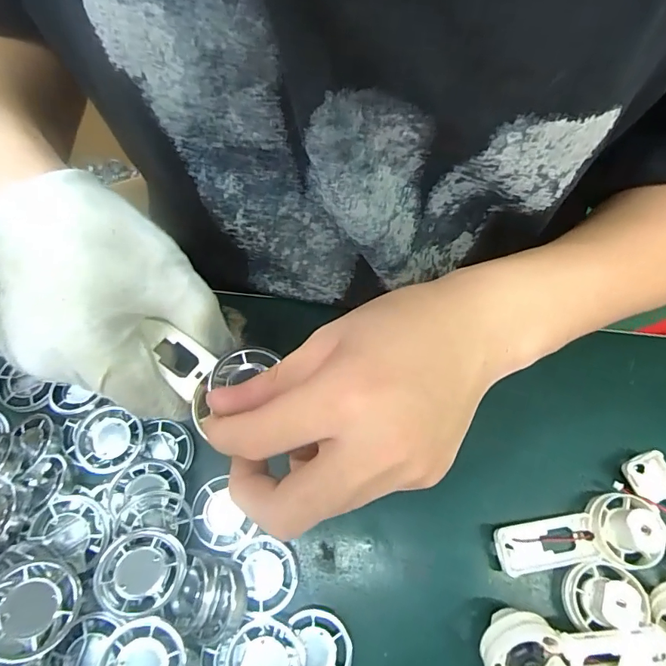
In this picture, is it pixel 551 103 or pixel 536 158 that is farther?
pixel 536 158

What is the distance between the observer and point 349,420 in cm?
15.8

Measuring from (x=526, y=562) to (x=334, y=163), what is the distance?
0.232 m

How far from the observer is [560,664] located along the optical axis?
0.221 metres

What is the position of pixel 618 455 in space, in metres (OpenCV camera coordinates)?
(0.177, 0.076, 0.277)

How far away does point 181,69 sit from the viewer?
0.609ft

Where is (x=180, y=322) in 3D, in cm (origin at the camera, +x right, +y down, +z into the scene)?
(-7.2, -0.5, 21.1)

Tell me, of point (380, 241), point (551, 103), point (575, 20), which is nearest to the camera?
point (575, 20)

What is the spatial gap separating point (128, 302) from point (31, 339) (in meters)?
0.040

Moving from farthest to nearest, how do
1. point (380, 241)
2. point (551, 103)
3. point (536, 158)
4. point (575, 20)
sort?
1. point (380, 241)
2. point (536, 158)
3. point (551, 103)
4. point (575, 20)

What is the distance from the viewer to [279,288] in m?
0.307

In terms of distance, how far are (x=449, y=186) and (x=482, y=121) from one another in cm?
5.7

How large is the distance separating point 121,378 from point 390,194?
6.11 inches

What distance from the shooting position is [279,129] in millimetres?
207

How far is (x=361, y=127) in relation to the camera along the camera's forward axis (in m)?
0.199

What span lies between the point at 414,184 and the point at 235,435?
156 millimetres

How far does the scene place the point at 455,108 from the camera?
181mm

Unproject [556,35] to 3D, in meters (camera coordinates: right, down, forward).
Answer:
(0.079, -0.105, 0.159)

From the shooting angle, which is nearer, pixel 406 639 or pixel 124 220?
pixel 124 220

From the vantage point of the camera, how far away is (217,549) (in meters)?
0.249

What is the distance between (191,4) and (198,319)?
0.124m

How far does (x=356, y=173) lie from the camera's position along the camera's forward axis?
20.9 centimetres

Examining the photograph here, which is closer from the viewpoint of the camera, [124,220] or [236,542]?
[124,220]
